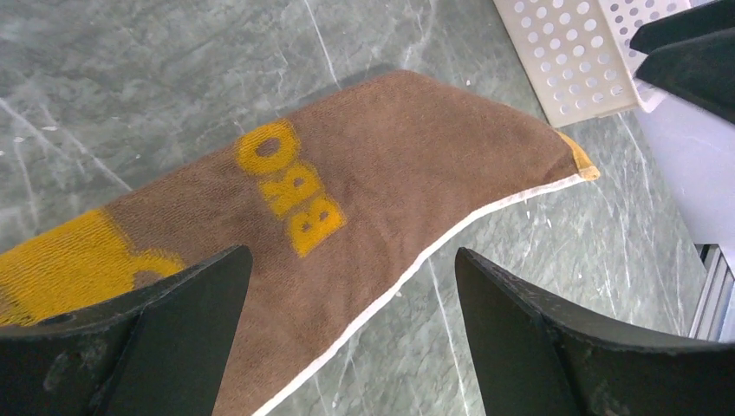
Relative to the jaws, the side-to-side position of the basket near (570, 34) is 17.9 cm to the right.
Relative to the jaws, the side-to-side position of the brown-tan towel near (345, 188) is 0.8 cm to the left.
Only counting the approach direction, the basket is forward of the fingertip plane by 23.8 cm.
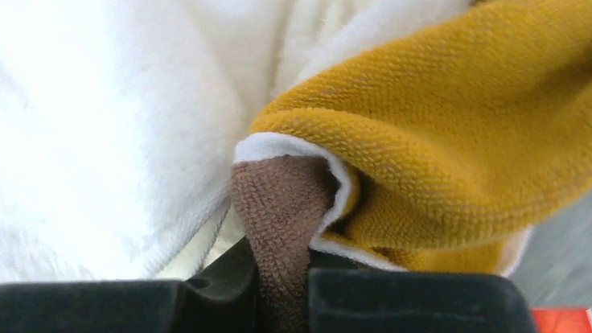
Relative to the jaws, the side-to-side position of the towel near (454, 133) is 4.9 cm to the right.
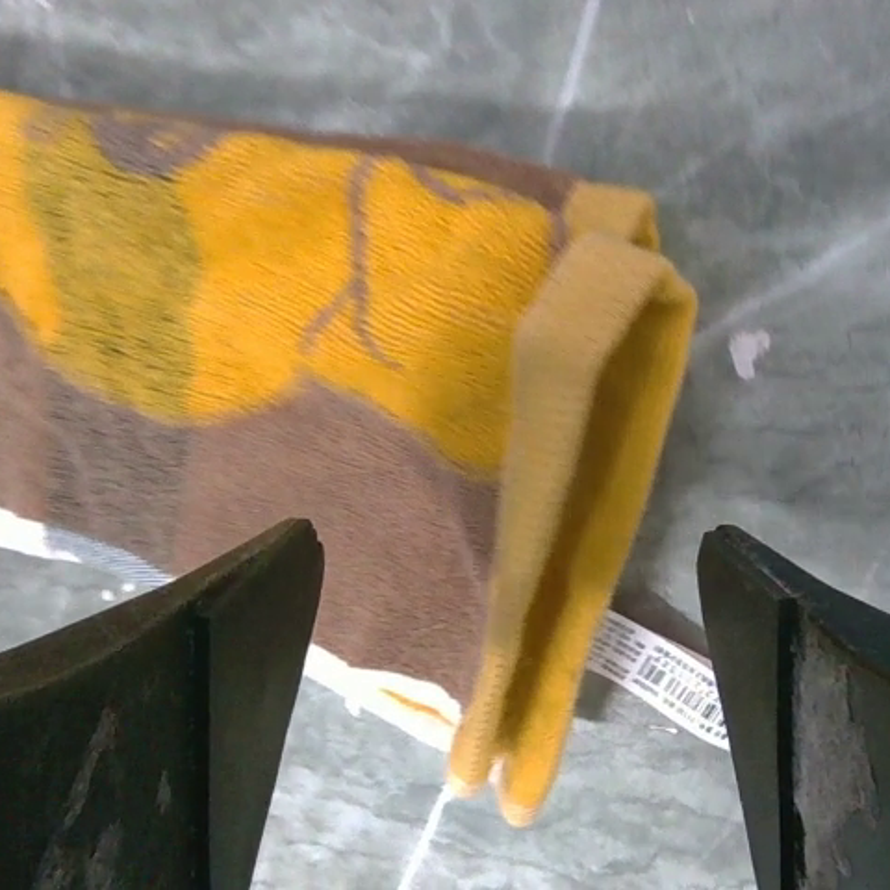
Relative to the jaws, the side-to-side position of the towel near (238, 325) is 6.4 cm to the left.
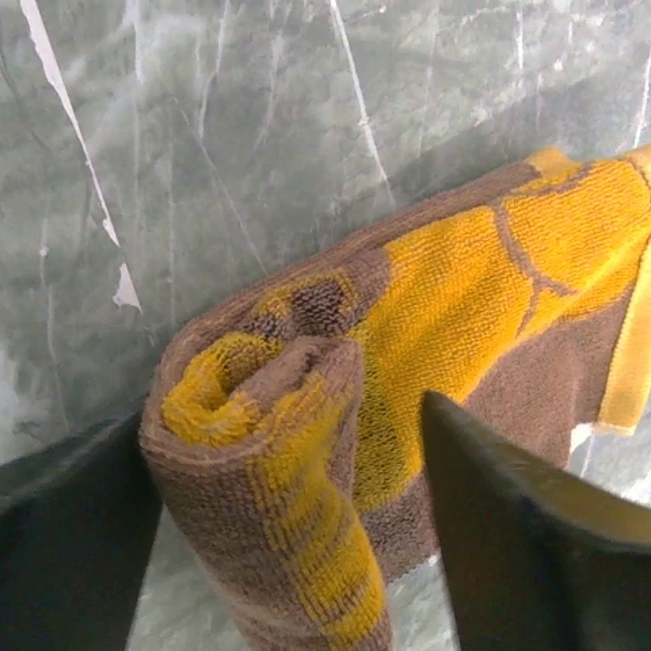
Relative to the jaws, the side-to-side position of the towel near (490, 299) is 5.5 cm to the right.
